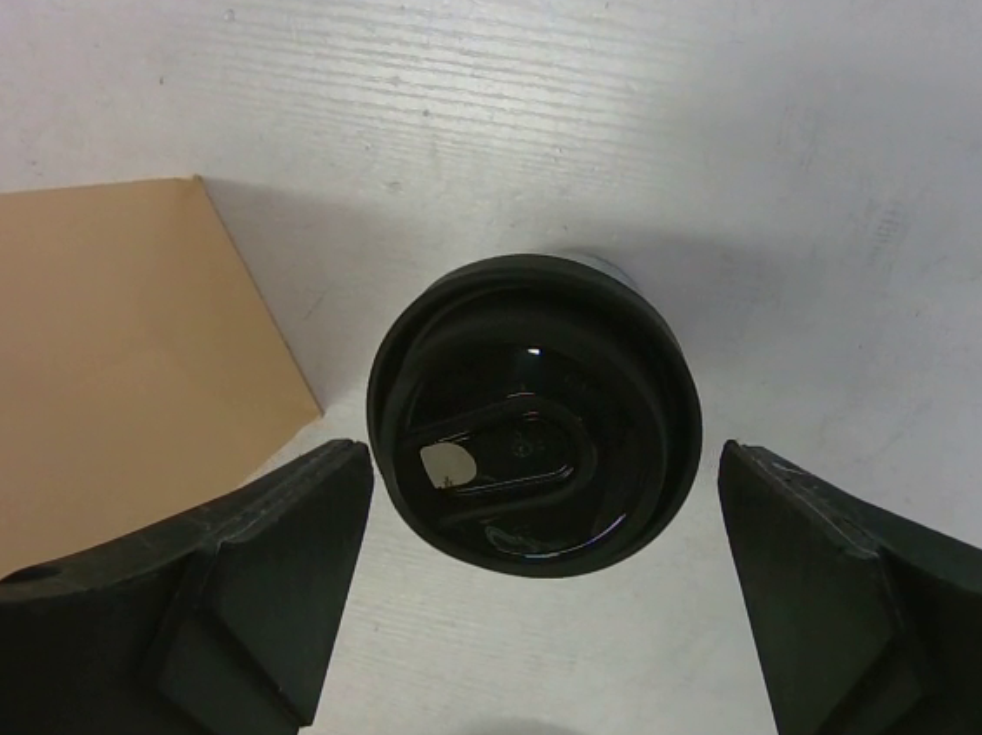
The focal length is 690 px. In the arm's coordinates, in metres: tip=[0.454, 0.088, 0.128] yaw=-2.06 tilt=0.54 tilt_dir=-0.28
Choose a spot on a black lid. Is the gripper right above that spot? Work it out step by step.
Black lid: pixel (536, 407)
Going straight down, the gripper lands at: (540, 400)
Gap right in the image ≈ 0.000 m
Gap up in the image ≈ -0.001 m
Image right, in the arm's axes = (cos(yaw), sin(yaw)) = (cos(-2.06), sin(-2.06)) = (-0.470, -0.883)
Image up, in the arm's axes = (-sin(yaw), cos(yaw)) = (0.883, -0.470)
Move = gap right × image right + gap up × image up = 0.000 × (-0.470, -0.883) + (-0.001) × (0.883, -0.470) = (-0.001, 0.000) m
New position = tip + move = (0.454, 0.088) + (-0.001, 0.000) = (0.453, 0.088) m
Length of the move = √((-0.001)² + 0.000²) = 0.001 m
Lined up (within 0.02 m)? 0.001 < 0.02, so yes
